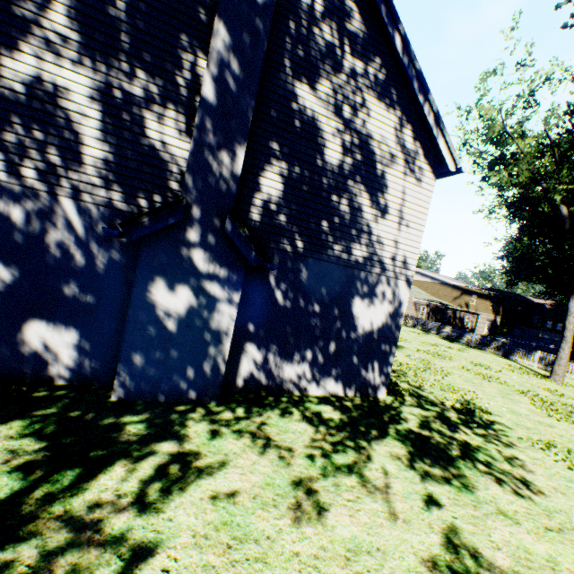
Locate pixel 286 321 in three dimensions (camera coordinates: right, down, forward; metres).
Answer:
(-0.01, 0.86, 7.15)

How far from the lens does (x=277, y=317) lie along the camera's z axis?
7.05m

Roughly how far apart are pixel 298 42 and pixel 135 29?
3.32 meters

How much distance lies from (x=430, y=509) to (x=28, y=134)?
895 centimetres

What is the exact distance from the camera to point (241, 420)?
18.6 ft

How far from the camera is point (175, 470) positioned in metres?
4.00

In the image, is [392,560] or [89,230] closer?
[392,560]

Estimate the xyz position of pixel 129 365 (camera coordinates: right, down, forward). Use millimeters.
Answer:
(-2974, 1483, 5422)

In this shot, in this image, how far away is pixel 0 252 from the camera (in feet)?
16.4

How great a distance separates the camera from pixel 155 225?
520 centimetres

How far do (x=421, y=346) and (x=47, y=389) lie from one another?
67.0ft

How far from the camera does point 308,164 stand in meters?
6.87

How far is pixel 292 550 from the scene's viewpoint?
3.21 m

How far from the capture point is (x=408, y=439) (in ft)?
20.8

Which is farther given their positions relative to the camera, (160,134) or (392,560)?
(160,134)

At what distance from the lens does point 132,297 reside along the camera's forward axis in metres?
5.30

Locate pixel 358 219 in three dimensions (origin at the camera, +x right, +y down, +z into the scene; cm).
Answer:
(187, -178, 755)

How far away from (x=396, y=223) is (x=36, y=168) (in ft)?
26.4

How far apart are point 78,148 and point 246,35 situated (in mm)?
3781

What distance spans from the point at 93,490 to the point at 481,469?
6.72 meters

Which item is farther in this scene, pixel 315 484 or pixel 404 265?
pixel 404 265

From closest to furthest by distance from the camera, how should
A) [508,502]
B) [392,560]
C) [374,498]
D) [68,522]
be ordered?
[68,522]
[392,560]
[374,498]
[508,502]

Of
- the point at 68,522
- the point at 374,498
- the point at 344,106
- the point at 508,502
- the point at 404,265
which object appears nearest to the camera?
the point at 68,522
